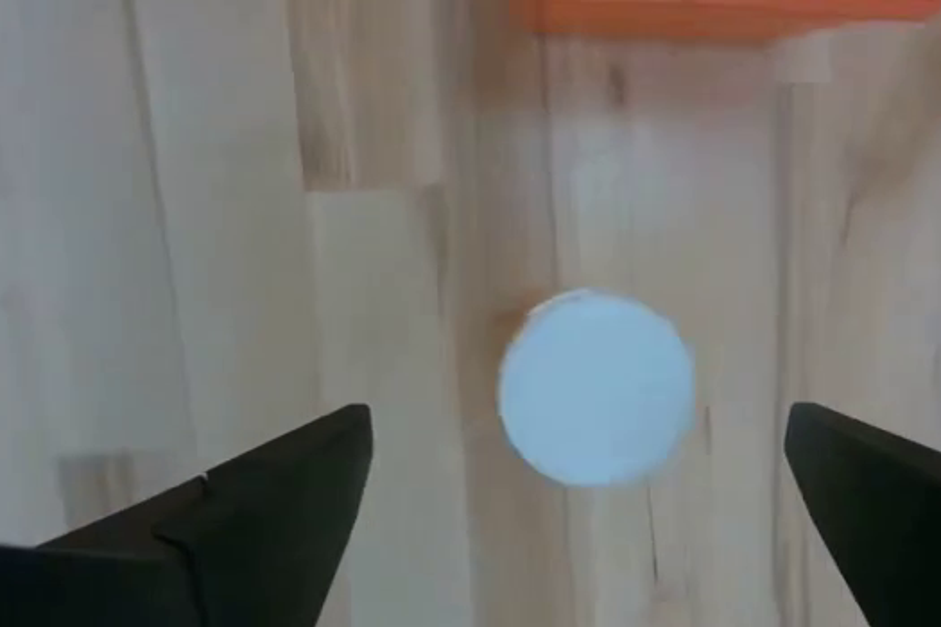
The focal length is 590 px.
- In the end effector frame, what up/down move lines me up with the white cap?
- Up by 0.1cm
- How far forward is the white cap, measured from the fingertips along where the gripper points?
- 2.2cm
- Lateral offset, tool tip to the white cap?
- Right by 0.6cm
